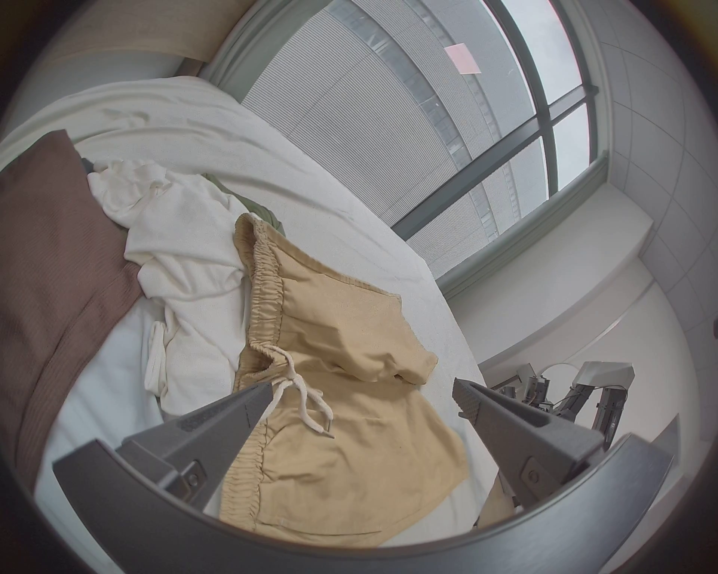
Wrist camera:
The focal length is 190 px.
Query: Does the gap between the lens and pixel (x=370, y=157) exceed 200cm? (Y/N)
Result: N
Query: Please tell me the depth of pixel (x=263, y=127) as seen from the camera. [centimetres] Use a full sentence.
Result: The photo places pixel (x=263, y=127) at a depth of 59.2cm.
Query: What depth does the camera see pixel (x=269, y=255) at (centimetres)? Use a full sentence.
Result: Pixel (x=269, y=255) lies at roughly 17.9cm from the camera.
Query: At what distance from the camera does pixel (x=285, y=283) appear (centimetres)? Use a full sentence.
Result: In this image, the depth of pixel (x=285, y=283) is roughly 17.7cm.
